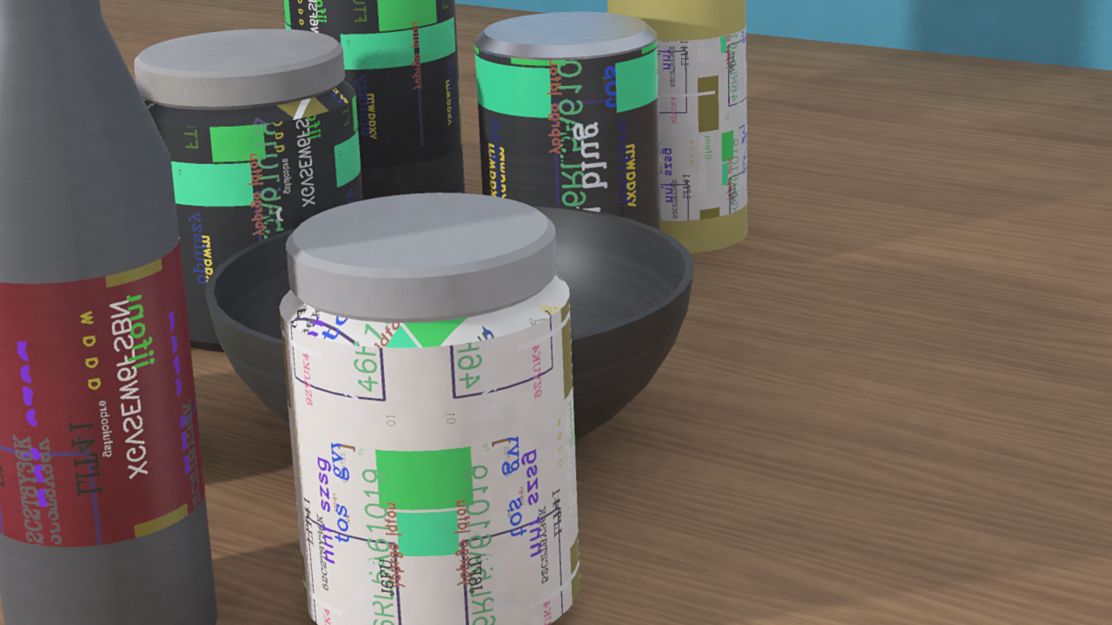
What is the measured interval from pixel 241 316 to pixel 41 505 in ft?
0.59

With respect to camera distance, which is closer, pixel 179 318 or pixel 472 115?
pixel 179 318

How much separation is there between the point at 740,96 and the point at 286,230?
22.3 centimetres

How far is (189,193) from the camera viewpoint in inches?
31.12

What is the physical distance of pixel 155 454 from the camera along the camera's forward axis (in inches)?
22.13

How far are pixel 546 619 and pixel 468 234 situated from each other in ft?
0.36

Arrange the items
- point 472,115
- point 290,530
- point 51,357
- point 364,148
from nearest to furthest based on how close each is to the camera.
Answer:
point 51,357 → point 290,530 → point 364,148 → point 472,115

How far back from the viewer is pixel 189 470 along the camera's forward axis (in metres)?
0.58

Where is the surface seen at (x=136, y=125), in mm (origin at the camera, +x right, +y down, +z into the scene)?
(-110, -49, 544)

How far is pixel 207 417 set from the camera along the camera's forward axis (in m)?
0.75

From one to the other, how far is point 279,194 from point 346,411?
10.09 inches

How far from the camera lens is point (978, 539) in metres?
0.64

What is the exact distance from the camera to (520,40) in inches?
32.36

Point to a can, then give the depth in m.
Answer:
(571, 113), 0.815 m

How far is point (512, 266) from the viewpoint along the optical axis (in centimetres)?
54.5

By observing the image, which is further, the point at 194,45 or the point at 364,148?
the point at 364,148

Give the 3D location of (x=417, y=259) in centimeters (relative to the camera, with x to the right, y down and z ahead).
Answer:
(-3.6, -1.4, 54.3)

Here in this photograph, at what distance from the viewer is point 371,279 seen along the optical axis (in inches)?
21.13
